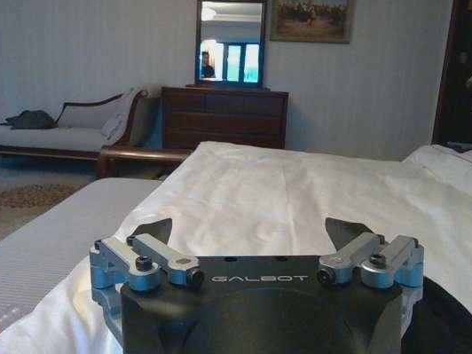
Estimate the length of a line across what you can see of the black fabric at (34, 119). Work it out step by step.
Physical size ≈ 49.1 cm
Edges: (5, 119), (53, 119)
Apparent size = 53 - 5 = 48 px
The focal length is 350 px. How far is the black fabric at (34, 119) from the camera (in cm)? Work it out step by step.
Depth = focal length * physical size / apparent size = 350 * 49.1 / 48 = 358.0 cm
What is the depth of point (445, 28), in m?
3.35
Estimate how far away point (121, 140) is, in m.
3.02
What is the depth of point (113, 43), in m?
3.57
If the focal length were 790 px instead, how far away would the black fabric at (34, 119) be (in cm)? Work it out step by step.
Depth = focal length * physical size / apparent size = 790 * 49.1 / 48 = 808.1 cm
